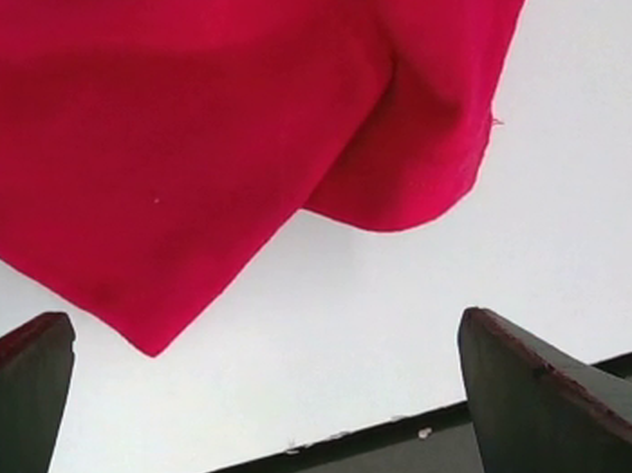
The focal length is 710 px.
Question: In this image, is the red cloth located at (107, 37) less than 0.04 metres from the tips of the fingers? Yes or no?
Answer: no

